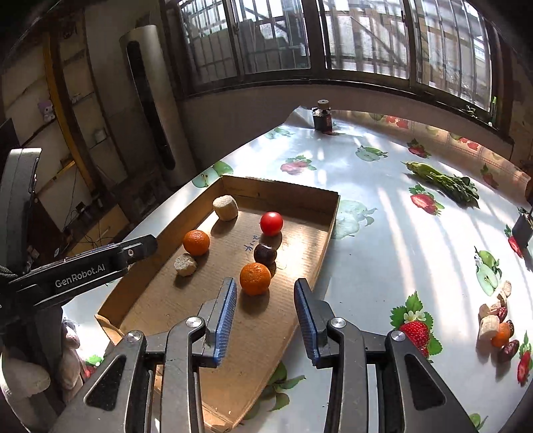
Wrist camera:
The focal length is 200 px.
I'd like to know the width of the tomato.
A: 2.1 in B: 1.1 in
B
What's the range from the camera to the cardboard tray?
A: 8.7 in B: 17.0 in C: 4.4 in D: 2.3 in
A
